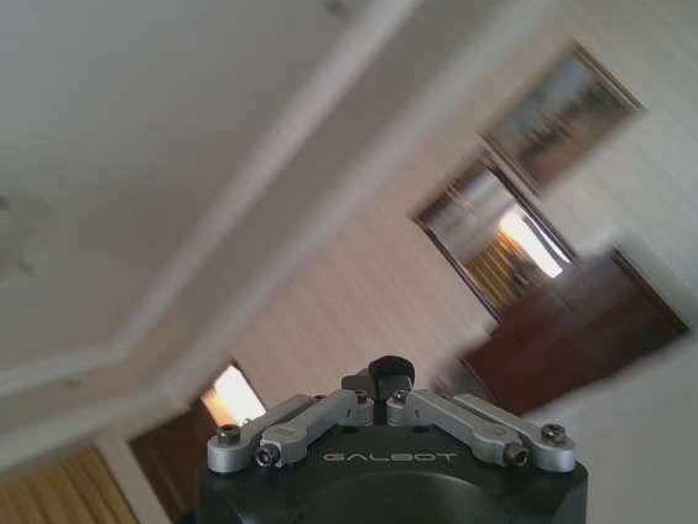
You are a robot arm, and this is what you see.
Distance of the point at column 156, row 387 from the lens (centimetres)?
450 cm.
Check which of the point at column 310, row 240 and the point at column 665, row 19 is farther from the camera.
The point at column 310, row 240.
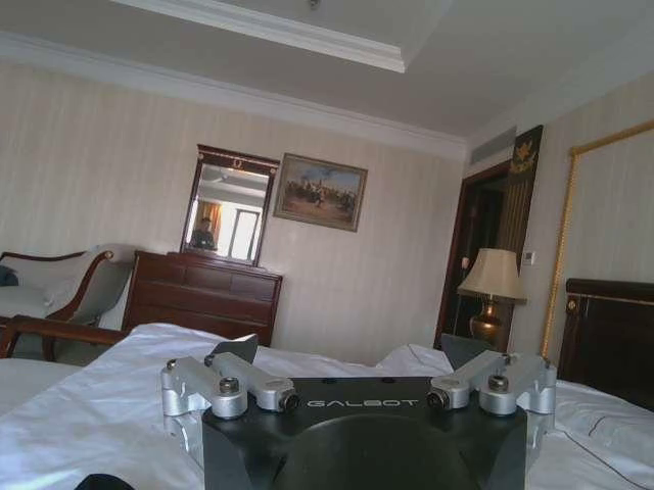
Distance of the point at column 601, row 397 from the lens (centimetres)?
159 cm.
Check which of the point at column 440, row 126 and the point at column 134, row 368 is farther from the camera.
The point at column 440, row 126.
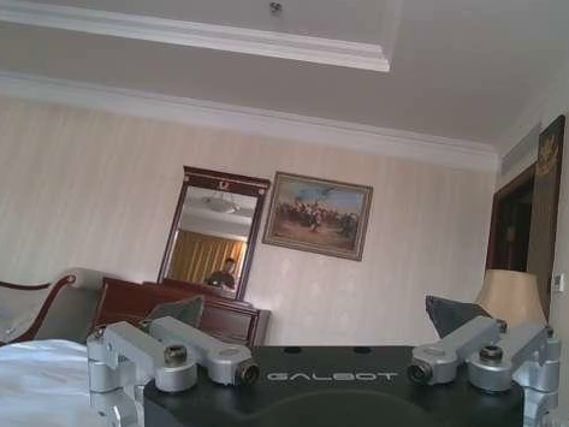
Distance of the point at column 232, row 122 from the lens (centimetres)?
391 cm.
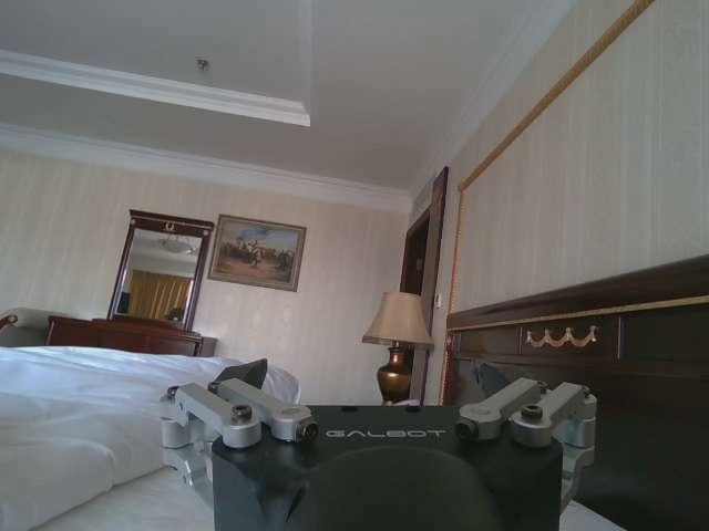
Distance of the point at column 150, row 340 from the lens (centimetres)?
317 cm.
